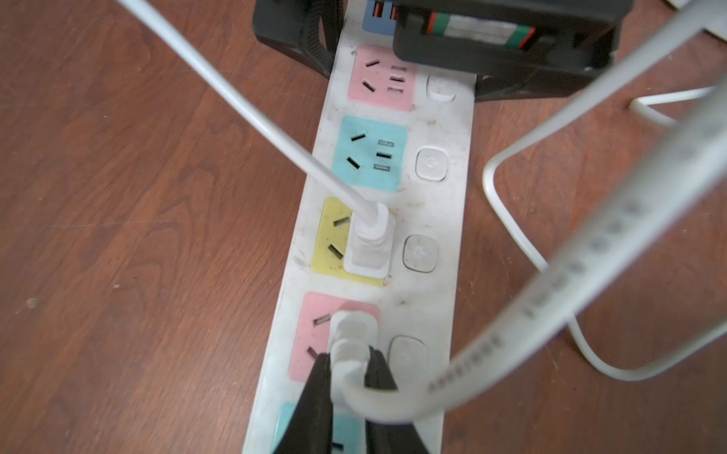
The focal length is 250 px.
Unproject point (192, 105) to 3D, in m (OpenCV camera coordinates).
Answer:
(-0.104, -0.072, 0.164)

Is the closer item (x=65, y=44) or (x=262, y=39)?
(x=262, y=39)

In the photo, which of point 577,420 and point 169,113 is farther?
point 169,113

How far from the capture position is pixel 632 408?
13.0 centimetres

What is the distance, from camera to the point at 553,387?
131 mm

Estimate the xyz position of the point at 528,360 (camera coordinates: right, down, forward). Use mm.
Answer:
(92, 67, 134)

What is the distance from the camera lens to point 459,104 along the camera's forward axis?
0.127 meters

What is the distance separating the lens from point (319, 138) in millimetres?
125

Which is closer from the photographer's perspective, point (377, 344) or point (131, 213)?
point (377, 344)

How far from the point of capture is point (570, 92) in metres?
0.098

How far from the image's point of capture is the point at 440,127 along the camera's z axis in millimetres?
125

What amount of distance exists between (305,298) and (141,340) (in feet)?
0.321

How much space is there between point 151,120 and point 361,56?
0.449 ft

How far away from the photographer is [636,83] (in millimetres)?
170

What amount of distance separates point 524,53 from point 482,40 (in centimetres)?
1.5

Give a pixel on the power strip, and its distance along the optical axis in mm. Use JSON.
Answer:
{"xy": [428, 212], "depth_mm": 116}

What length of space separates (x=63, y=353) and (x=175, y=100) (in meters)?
0.146

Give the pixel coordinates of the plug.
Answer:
(352, 328)

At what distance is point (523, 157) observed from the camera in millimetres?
158
